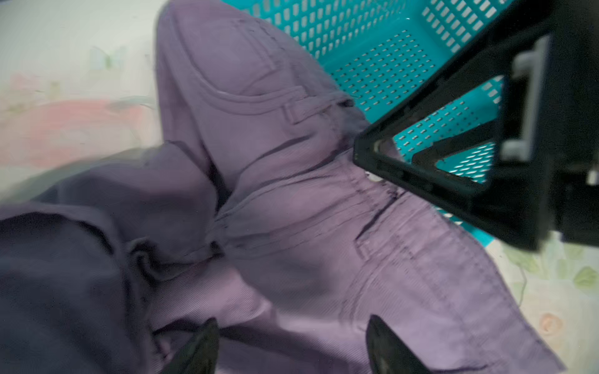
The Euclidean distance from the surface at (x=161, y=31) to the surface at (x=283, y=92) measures 112 mm.
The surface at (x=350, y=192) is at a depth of 122 mm.
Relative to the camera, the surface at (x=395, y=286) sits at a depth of 118 mm.
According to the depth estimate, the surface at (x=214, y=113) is 153 mm from the camera.
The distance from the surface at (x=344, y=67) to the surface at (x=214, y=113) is 206 mm.
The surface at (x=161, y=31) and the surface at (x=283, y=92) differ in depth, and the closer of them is the surface at (x=283, y=92).
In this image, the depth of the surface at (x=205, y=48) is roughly 155 mm.
